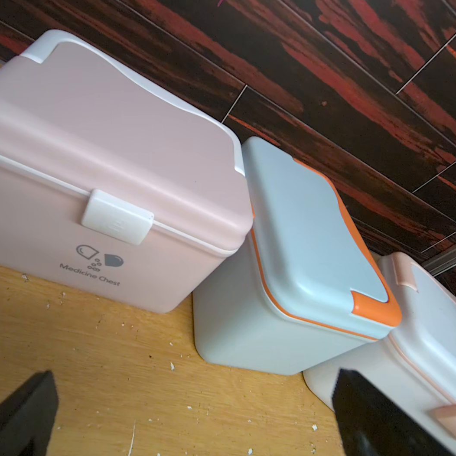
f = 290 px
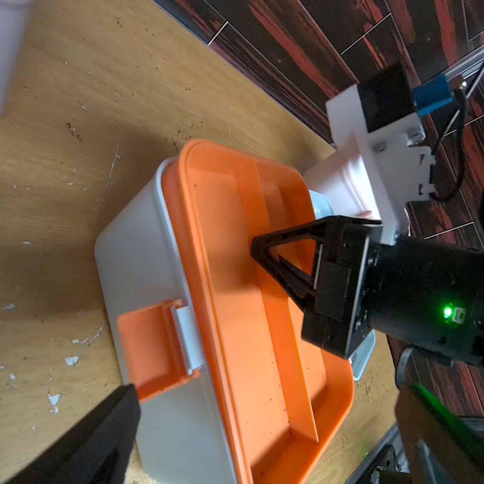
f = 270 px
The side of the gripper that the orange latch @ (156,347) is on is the left.
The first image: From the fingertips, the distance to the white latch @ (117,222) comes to 136mm.
